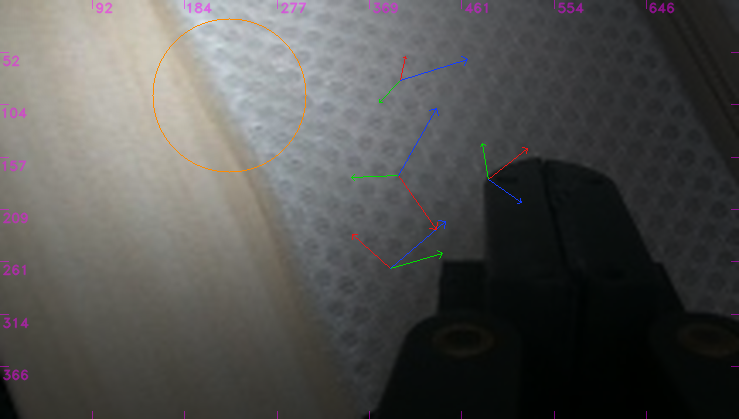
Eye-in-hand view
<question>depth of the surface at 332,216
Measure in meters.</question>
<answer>About 0.130 m.</answer>
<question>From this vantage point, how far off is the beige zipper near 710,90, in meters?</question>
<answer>It's about 0.124 m away.</answer>
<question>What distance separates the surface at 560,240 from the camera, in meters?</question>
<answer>Its depth is about 0.075 m.</answer>
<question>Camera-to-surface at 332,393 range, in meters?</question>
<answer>I'd say 0.126 m.</answer>
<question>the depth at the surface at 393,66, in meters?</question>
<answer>About 0.133 m from the camera.</answer>
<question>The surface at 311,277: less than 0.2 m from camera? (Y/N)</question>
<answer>Y</answer>
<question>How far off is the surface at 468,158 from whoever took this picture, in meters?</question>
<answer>About 0.129 m.</answer>
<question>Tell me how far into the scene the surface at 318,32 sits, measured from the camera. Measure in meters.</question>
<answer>It's 0.135 m away.</answer>
